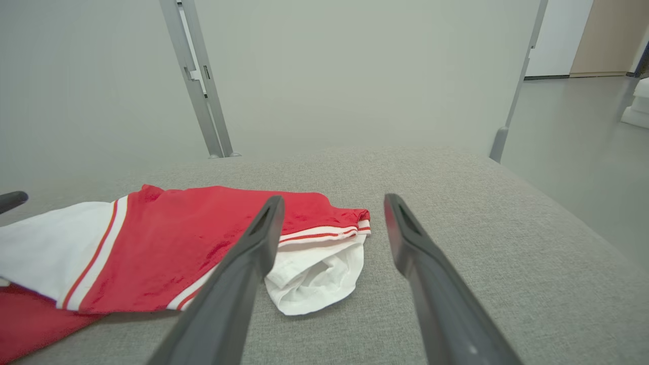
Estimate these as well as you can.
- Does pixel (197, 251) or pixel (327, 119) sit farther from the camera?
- Pixel (327, 119) is the farther one.
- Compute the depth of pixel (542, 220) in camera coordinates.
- I'd estimate 281 mm.
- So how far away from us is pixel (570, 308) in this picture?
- Maybe 192 mm.
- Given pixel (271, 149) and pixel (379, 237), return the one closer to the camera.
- That would be pixel (379, 237).
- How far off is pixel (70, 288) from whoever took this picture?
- 192 mm, roughly.
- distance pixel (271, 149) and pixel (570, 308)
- Estimated: 758 mm.
